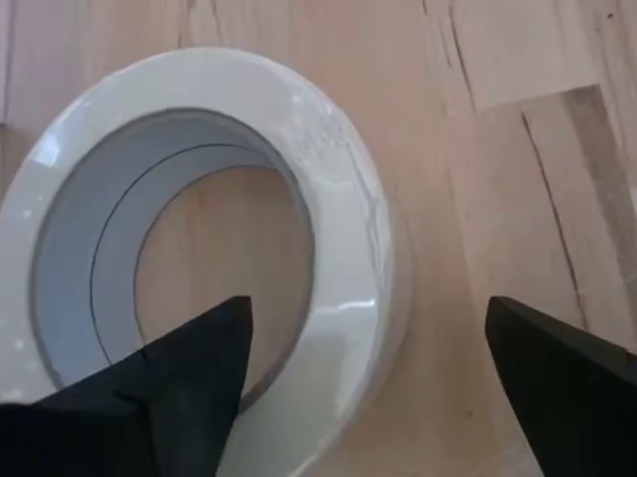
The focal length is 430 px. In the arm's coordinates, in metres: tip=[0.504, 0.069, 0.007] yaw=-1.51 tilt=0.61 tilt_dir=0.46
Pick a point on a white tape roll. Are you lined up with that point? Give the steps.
White tape roll: pixel (183, 239)
Spot straight below the gripper: (378, 317)
Error right in the picture ≈ -0.061 m
Error up in the picture ≈ 0.025 m
Picture right, in the arm's axes = (cos(yaw), sin(yaw)) = (cos(-1.51), sin(-1.51)) = (0.061, -0.998)
Picture up, in the arm's axes = (-sin(yaw), cos(yaw)) = (0.998, 0.061)
Move = error right · picture right + error up · picture up = -0.061 · (0.061, -0.998) + 0.025 · (0.998, 0.061) = (0.021, 0.062) m
Target = tip + move = (0.504, 0.069) + (0.021, 0.062) = (0.525, 0.131) m
Length of the move = √(0.021² + 0.062²) = 0.065 m
Lined up (within 0.02 m)? 0.065 ≥ 0.02, so no
